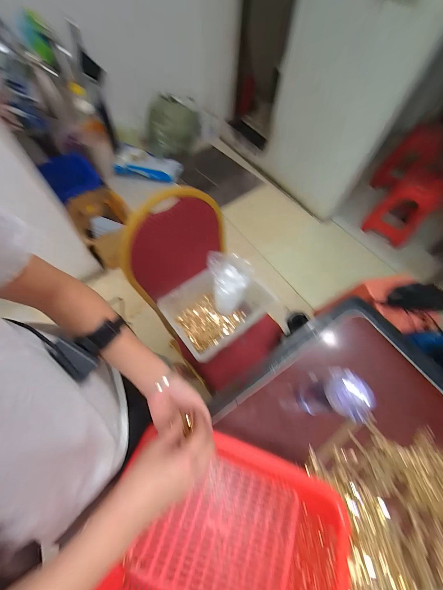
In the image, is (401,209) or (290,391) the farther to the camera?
(401,209)

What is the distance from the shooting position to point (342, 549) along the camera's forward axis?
14.00 inches

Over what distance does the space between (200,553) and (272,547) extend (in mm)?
143

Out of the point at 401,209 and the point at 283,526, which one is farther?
the point at 401,209

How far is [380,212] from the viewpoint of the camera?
5.873 feet

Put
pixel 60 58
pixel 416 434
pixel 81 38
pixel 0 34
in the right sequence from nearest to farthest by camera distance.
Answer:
1. pixel 416 434
2. pixel 0 34
3. pixel 60 58
4. pixel 81 38

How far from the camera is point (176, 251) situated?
0.718m

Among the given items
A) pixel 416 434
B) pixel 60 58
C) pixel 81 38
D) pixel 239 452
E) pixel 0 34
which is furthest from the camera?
pixel 81 38

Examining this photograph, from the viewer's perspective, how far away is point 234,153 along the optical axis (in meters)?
2.276

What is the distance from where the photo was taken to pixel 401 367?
61.4cm

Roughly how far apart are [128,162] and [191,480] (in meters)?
2.418

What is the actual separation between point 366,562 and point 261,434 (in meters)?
0.274

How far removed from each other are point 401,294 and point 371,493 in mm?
797

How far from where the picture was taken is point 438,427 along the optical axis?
0.536 meters

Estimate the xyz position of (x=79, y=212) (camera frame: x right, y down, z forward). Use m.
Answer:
(-1.026, -0.598, 1.561)

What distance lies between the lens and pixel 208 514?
0.448 metres

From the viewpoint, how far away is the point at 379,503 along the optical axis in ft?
1.545

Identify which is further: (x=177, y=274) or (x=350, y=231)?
(x=350, y=231)

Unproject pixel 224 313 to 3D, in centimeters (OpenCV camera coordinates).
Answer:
(1.5, 8.2, 93.6)

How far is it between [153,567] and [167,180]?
2.231m

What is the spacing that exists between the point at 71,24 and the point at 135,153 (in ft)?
2.606

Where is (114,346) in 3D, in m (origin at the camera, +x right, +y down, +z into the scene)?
(-0.172, 0.083, 0.350)

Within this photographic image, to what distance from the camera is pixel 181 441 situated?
0.292 metres
